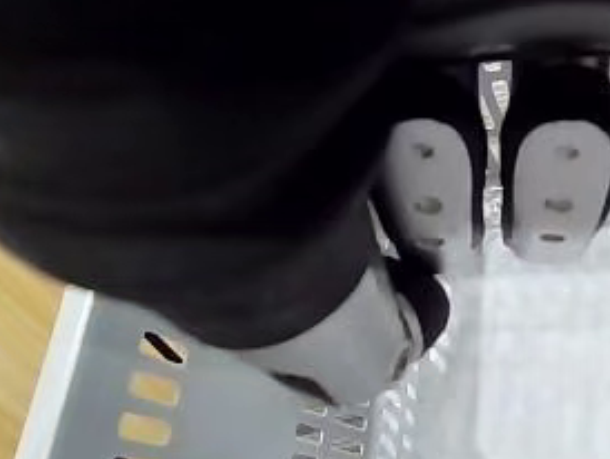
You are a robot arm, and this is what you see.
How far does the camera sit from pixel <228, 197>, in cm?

6.7cm

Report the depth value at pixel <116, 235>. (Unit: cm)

7.0cm

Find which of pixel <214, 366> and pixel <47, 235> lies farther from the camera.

pixel <214, 366>

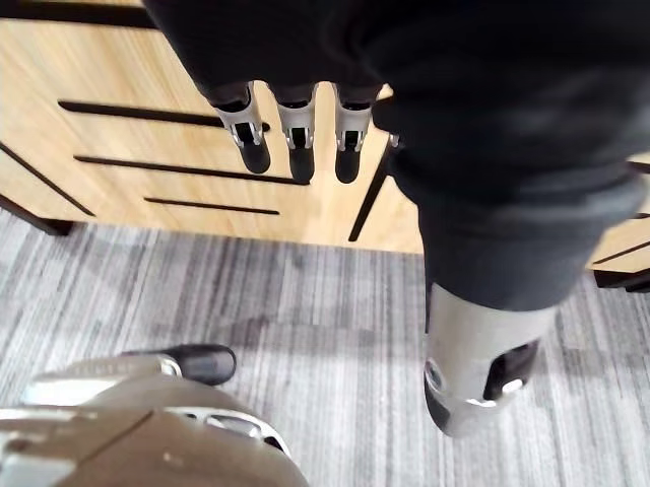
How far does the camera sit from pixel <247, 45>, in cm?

7.2cm

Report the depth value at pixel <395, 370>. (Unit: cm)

56.9cm

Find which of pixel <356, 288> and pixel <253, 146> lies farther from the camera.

pixel <356, 288>

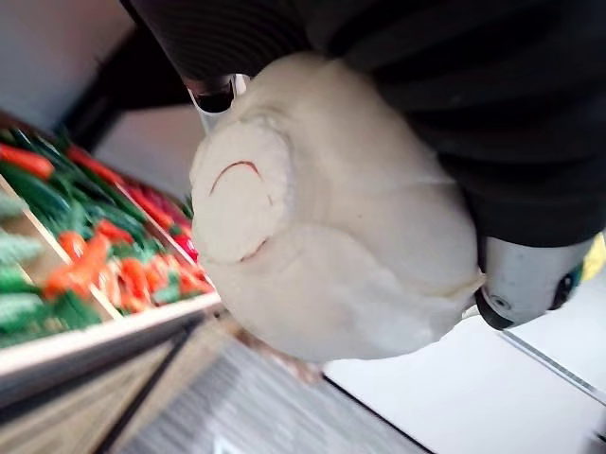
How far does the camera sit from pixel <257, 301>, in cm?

8.2cm

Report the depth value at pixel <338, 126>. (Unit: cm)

6.9cm

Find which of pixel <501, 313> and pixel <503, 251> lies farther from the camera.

pixel <501, 313>

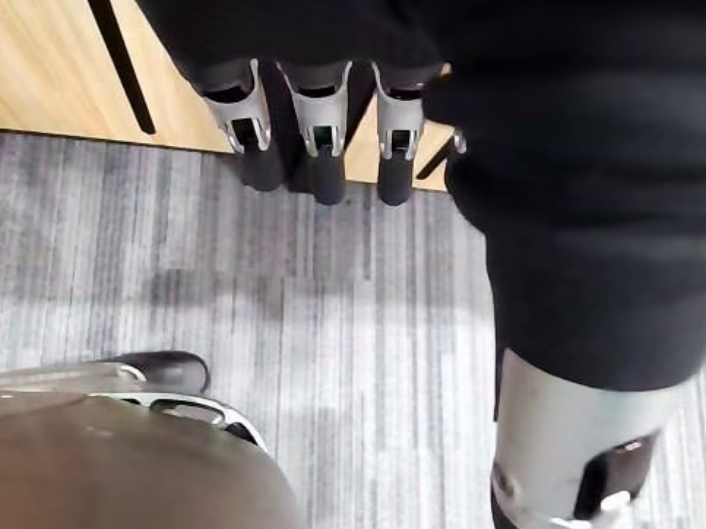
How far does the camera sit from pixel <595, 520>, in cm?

8.9cm

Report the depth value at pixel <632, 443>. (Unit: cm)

8.0cm

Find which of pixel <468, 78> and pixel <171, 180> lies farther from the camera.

pixel <171, 180>

